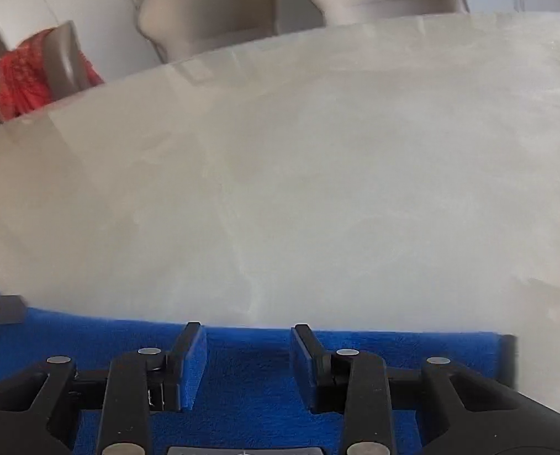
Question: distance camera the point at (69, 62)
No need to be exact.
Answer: Its depth is about 1.01 m.

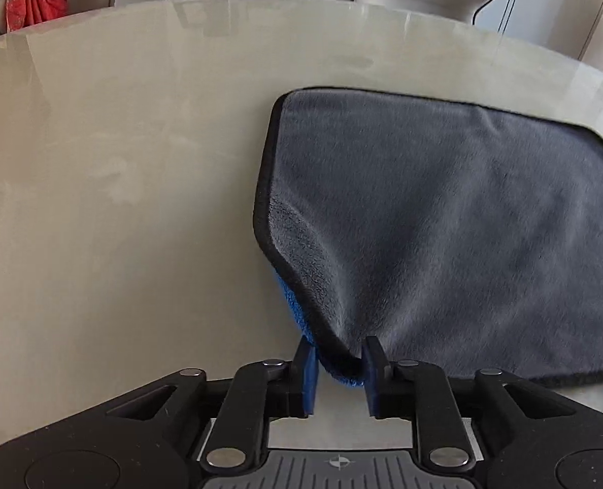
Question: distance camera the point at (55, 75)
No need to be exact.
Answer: Its depth is about 0.39 m.

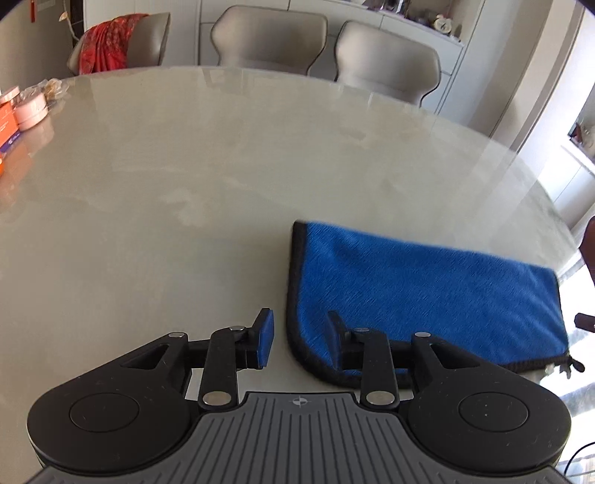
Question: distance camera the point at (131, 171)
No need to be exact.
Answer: Its depth is about 0.28 m.

